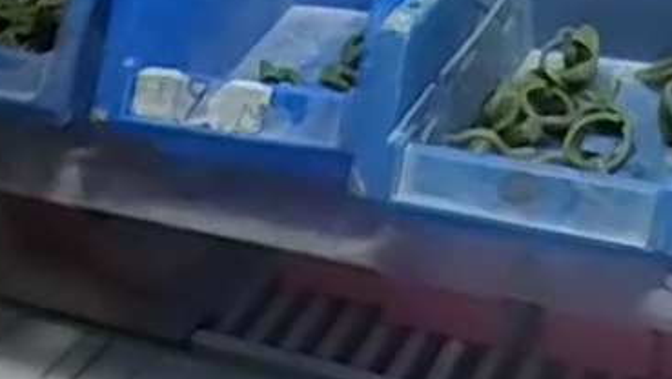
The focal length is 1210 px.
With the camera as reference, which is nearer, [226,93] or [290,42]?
[226,93]

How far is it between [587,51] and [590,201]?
130 millimetres

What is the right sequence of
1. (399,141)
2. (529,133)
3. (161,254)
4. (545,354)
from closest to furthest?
1. (399,141)
2. (529,133)
3. (545,354)
4. (161,254)

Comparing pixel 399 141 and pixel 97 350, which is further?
pixel 97 350

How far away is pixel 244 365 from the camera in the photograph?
0.565 metres

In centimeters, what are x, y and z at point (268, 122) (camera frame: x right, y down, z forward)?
(-2.6, -2.5, 46.3)

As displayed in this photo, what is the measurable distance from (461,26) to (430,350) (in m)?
0.169

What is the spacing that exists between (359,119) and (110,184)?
135 mm

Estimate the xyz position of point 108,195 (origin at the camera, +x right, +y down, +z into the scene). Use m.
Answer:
(-0.096, 0.003, 0.513)

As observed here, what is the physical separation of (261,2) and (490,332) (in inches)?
7.54

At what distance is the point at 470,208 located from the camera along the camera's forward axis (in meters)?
0.406

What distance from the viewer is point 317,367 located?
0.557 m

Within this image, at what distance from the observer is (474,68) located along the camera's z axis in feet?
1.584

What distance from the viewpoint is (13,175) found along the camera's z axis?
51.3 centimetres

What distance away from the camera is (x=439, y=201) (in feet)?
1.346

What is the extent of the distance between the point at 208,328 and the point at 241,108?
0.157 m

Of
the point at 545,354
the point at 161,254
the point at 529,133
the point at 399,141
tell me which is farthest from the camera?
the point at 161,254

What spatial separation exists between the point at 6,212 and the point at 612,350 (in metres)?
0.322

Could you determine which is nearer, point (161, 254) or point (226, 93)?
point (226, 93)

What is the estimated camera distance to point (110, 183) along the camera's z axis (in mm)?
516

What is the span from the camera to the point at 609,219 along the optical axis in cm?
39.4

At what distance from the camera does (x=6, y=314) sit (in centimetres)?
59.6

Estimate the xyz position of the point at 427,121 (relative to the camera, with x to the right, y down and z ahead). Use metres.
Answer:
(0.033, -0.025, 0.444)
